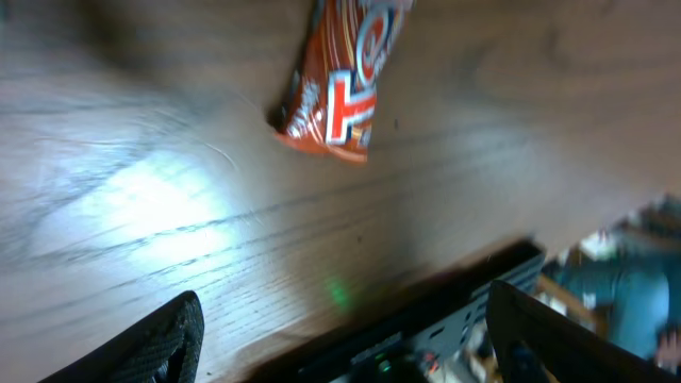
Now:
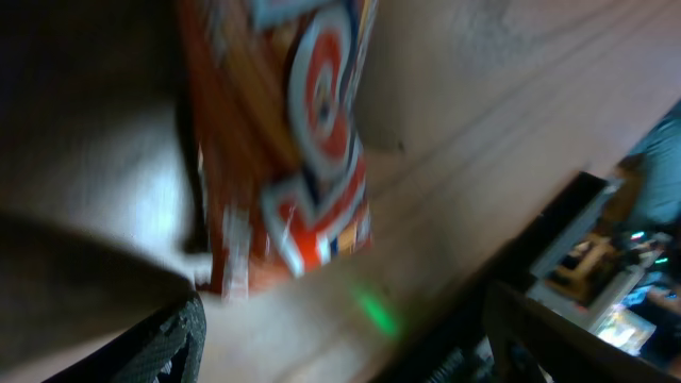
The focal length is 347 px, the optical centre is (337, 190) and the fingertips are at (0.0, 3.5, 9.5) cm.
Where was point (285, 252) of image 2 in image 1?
[328, 113]
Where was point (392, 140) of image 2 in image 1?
[391, 115]
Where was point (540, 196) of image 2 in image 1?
[489, 239]
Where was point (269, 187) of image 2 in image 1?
[335, 71]
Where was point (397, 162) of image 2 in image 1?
[391, 132]
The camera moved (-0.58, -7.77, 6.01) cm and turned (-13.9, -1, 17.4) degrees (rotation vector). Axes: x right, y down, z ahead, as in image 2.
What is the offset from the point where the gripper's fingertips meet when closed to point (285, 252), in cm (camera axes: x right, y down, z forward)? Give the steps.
Match in image 1: (328, 113)
Lens distortion: small
With the camera's turn undone = (328, 113) rotated by (13.9, 1, -17.4) degrees = (295, 25)
Shift in y = 25 - 252 = -227 px
Pixels from centre = 25 - 190 = -165 px
Depth = (focal length * move down - pixels from centre * move ahead) / shift = (347 * (-7.77) - (-165) * 6.01) / (-227) = (-2696.19 - (-991.65)) / (-227) = -1704.54 / (-227) = 7.5 cm
Right of the camera = (x - centre x) * depth / focal length = (285 - 337) * 7.5 / 347 = -1.1 cm
Down from the camera = (y - centre y) * depth / focal length = (252 - 190) * 7.5 / 347 = 1.3 cm
From the fingertips = (right, down, depth) - fingertips = (-1.1, 1.3, 7.5) - (0.0, 3.5, 9.5) = (-1.1, -2.2, -2.0) cm
Between the fingers? no
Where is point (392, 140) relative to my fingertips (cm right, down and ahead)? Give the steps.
Match in image 1: (391, 115)
Lens distortion: small
With the camera's turn undone = (391, 115) rotated by (13.9, 1, -17.4) degrees = (362, 5)
Shift in y = 5 - 140 = -135 px
Pixels from centre = 5 - 190 = -185 px
Depth = (focal length * move down - pixels from centre * move ahead) / shift = (347 * (-7.77) - (-185) * 6.01) / (-135) = (-2696.19 - (-1111.85)) / (-135) = -1584.34 / (-135) = 11.7 cm
Right of the camera = (x - centre x) * depth / focal length = (392 - 337) * 11.7 / 347 = 1.9 cm
Down from the camera = (y - centre y) * depth / focal length = (140 - 190) * 11.7 / 347 = -1.7 cm
From the fingertips = (right, down, depth) - fingertips = (1.9, -1.7, 11.7) - (0.0, 3.5, 9.5) = (1.9, -5.2, 2.2) cm
Between the fingers? no
